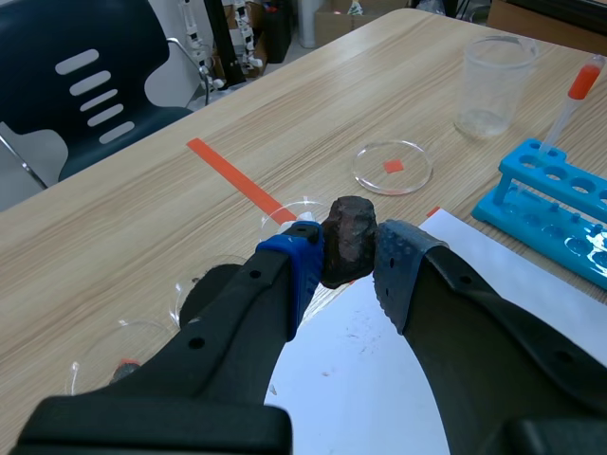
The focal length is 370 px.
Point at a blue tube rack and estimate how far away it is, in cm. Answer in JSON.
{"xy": [536, 220], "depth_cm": 34.8}
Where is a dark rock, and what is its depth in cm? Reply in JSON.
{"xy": [351, 225], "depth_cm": 15.1}
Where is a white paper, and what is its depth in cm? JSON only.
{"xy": [348, 381], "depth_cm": 28.9}
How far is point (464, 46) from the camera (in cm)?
60.6
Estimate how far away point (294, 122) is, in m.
0.514
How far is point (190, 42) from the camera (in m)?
1.607
